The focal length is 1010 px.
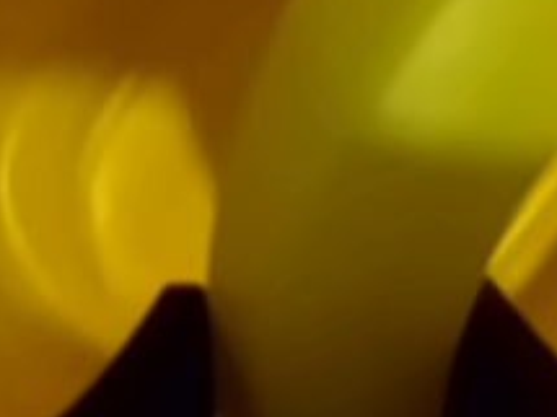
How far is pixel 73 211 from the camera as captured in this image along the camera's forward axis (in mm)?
231

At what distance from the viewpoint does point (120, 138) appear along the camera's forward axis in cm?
22.7

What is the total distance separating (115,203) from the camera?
0.763 ft

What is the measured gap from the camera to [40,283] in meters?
0.232

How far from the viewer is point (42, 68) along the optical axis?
211 mm

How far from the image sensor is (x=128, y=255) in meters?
0.236

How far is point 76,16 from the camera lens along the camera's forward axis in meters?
0.207

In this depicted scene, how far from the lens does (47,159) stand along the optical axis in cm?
22.4

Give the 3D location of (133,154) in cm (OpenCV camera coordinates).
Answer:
(-3.3, -1.2, 22.9)

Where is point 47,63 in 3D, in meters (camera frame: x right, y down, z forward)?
(-0.050, -0.031, 0.211)

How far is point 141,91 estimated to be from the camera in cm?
22.3
